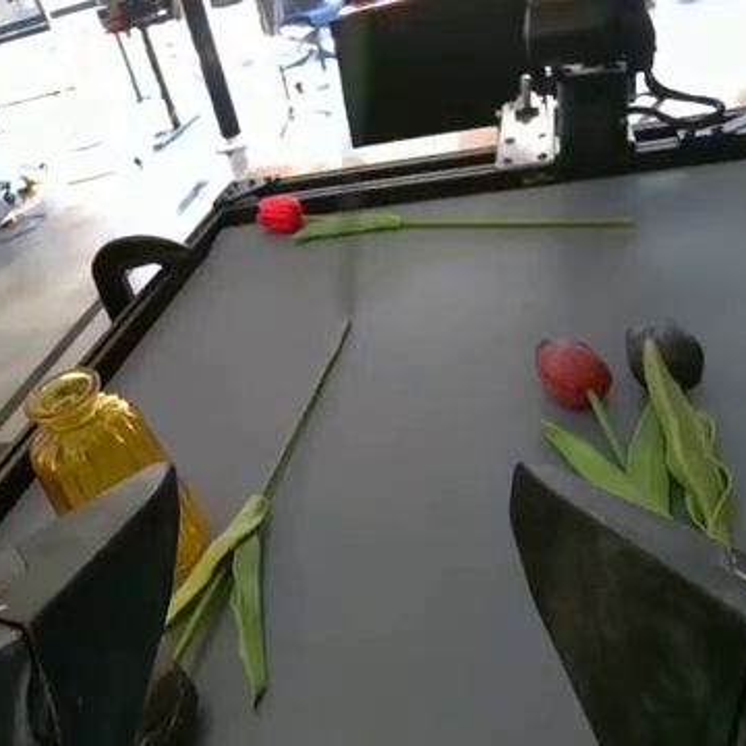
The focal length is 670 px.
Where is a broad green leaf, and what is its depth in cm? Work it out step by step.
Location: (245, 562)
Edge pixels: (244, 542), (251, 701)
Size in the image = √((251 - 244)² + (701 - 542)²) = 159 px
Physical size ≈ 7.5 cm
Depth = focal length · physical size / size in the image = 670 · 7.5 / 159 = 31.6 cm
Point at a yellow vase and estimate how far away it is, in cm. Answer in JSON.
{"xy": [94, 444], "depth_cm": 29.5}
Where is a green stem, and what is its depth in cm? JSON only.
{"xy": [595, 403], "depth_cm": 35.1}
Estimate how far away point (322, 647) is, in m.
0.290
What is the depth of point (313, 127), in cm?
357.4
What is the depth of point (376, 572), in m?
0.314
